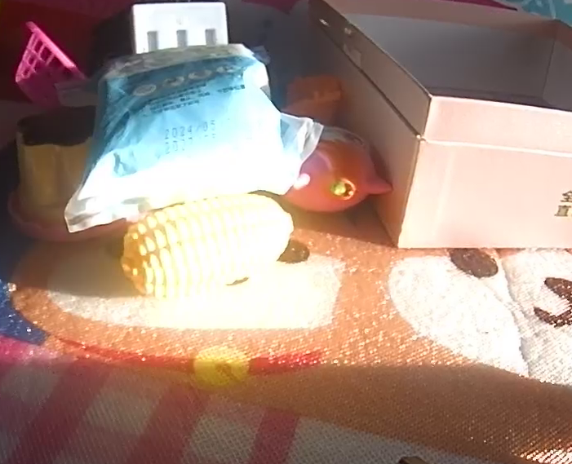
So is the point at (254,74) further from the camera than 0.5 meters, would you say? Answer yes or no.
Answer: no
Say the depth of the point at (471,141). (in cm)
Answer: 23.1 centimeters, roughly.
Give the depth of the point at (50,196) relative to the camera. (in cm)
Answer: 22.1 centimeters from the camera.
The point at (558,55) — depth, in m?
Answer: The camera is 0.415 meters from the point at (558,55).
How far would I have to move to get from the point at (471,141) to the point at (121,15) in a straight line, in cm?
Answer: Approximately 20.2 centimeters.
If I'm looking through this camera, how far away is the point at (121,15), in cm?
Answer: Approximately 31.8 centimeters.
